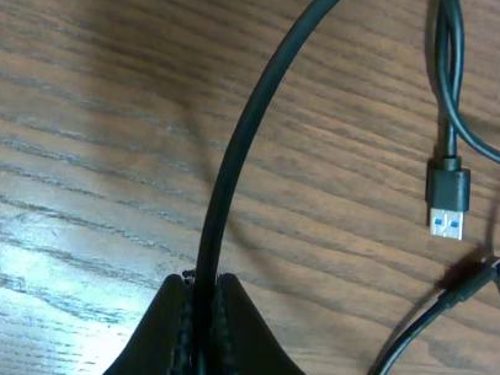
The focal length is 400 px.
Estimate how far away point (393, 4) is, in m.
0.153
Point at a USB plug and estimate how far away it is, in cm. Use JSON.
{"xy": [448, 176], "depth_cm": 16.6}
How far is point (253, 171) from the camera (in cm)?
15.6
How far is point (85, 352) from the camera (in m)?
0.158
